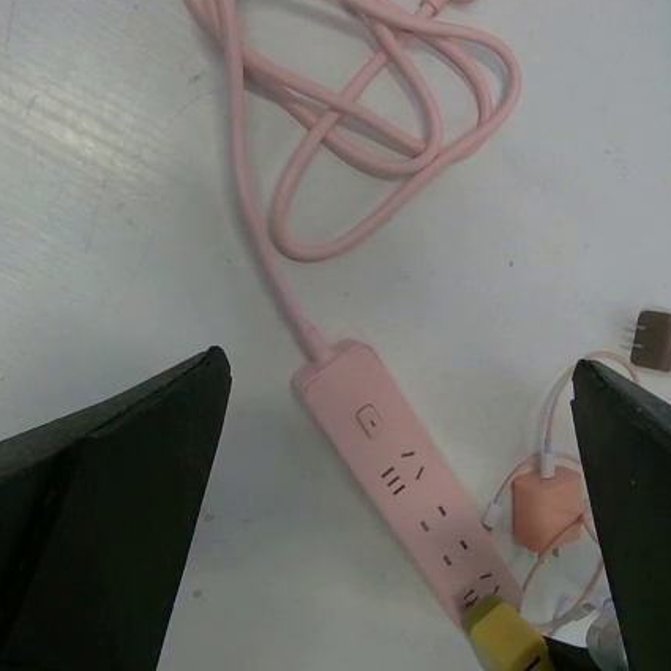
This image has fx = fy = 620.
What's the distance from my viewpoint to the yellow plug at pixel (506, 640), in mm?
Approx. 320 mm.
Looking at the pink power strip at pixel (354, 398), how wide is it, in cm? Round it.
Approx. 4 cm.
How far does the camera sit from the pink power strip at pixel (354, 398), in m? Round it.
Approx. 0.31 m.
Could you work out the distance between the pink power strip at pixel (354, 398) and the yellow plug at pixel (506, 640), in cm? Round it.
Approx. 15 cm.
